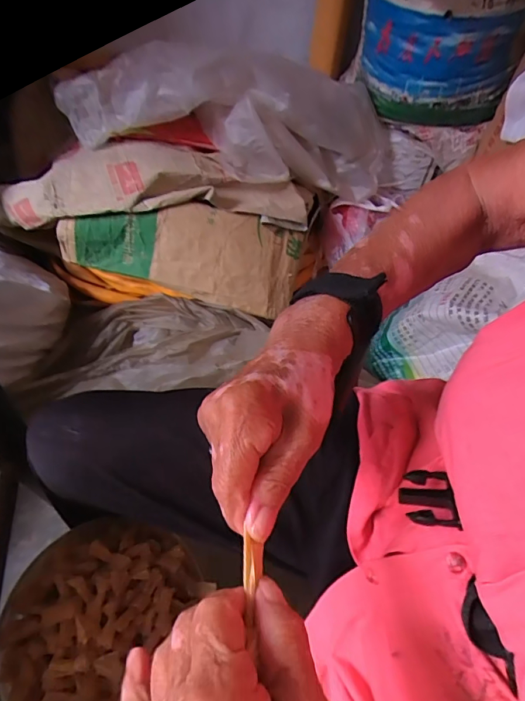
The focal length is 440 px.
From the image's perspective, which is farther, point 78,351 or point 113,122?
point 78,351

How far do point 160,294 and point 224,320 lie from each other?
0.161 metres

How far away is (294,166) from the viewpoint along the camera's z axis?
91.6 centimetres

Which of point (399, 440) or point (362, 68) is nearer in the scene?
point (399, 440)

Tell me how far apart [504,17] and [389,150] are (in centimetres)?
29.8

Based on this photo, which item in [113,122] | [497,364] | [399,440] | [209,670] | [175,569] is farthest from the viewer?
[113,122]

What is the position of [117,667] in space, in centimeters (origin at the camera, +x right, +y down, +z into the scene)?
(-14.9, 32.4, 44.6)

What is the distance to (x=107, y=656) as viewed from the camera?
0.448 m

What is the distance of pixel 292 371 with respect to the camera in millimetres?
235

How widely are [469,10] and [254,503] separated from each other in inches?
37.75

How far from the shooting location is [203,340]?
87.8cm

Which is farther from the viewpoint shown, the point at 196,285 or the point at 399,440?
the point at 196,285

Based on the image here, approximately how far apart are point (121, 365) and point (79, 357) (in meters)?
0.198

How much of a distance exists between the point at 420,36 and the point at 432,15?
3.5cm

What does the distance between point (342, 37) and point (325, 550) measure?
1127 mm

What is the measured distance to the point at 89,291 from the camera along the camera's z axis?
3.494 feet

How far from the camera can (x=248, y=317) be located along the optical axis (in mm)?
934

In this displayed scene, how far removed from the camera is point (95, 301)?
106.3 cm

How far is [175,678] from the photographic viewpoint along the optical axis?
0.551 ft

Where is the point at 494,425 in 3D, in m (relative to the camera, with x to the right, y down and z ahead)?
(0.127, 0.041, 0.239)

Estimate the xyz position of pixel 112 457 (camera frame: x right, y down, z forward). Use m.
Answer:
(-0.126, 0.090, 0.366)

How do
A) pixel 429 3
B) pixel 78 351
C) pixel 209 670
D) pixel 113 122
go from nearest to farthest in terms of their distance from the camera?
pixel 209 670 → pixel 429 3 → pixel 113 122 → pixel 78 351

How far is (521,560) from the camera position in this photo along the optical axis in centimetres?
18.8
